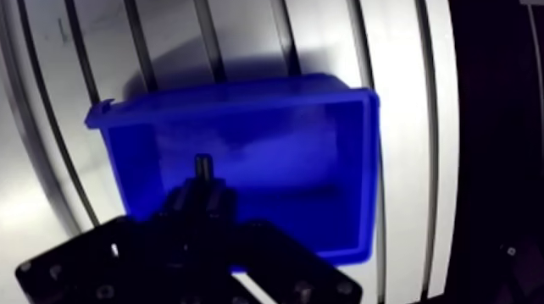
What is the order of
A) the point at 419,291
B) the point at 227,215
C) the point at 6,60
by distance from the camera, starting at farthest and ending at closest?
the point at 419,291
the point at 6,60
the point at 227,215

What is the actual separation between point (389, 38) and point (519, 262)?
1069mm

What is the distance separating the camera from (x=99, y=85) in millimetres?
217

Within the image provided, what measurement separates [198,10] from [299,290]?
7.43 inches

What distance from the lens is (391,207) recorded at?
0.839 ft

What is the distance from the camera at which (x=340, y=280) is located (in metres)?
0.096

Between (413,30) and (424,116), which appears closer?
(413,30)

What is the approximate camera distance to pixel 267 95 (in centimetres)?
16.3

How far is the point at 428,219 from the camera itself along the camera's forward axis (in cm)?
26.2

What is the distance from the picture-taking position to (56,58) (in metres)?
0.207

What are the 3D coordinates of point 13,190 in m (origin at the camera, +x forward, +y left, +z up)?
(0.238, 0.248, -0.035)

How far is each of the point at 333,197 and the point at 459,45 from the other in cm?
114.5

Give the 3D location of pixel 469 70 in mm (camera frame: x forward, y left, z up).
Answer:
(1076, -778, 322)

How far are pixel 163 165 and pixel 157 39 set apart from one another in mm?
95

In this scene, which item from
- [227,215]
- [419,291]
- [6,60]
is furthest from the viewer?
[419,291]

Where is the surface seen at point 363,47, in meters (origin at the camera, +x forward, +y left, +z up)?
(0.217, -0.066, 0.074)

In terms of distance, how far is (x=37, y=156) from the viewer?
23.1 cm

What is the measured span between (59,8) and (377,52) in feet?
0.790

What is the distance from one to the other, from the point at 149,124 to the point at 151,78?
0.113 feet

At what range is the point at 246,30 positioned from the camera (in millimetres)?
206

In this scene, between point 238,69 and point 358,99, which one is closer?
point 358,99

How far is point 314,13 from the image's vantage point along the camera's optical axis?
0.202m

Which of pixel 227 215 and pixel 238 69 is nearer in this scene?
pixel 227 215
